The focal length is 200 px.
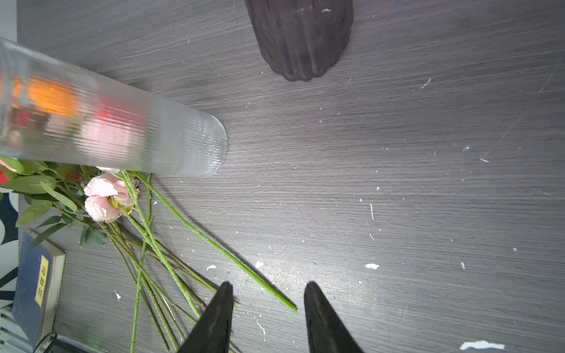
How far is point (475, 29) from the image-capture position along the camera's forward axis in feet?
0.63

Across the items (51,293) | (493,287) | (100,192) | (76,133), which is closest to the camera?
(76,133)

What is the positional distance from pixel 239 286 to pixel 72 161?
0.22 meters

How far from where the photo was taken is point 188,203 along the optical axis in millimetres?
301

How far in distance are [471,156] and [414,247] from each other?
0.326 ft

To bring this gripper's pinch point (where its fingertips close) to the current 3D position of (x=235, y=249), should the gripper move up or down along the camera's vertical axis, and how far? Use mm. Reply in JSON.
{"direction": "down", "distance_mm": 42}

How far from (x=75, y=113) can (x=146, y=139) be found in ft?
0.17

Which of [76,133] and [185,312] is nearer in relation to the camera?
[76,133]

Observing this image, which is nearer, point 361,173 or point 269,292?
point 361,173

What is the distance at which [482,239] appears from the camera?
0.19m

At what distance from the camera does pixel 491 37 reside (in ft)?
0.62

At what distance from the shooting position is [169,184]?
313mm

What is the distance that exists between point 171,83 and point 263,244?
0.27m

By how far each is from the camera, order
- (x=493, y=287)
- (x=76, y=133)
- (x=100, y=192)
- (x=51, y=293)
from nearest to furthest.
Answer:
(x=76, y=133)
(x=493, y=287)
(x=100, y=192)
(x=51, y=293)

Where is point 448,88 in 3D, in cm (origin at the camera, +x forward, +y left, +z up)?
(19.9, -18.1, 8.5)

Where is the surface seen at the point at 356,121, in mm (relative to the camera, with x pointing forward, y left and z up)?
(226, -99, 61)

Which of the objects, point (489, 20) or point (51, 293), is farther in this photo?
point (51, 293)

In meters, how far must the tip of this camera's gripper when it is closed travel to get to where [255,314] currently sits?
0.21

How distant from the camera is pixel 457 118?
0.20 meters

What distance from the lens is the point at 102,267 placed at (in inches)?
14.22

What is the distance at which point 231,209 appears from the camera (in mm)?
277

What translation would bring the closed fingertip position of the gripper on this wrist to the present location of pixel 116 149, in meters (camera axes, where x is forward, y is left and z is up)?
(0.062, 0.120, 0.072)

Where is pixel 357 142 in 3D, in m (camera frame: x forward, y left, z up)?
(0.226, -0.100, 0.039)

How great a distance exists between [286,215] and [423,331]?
180 mm

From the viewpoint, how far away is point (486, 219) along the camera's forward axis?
0.622ft

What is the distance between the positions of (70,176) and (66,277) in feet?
0.68

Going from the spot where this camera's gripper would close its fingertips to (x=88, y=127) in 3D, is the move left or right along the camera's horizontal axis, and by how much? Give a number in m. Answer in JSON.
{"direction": "left", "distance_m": 0.122}
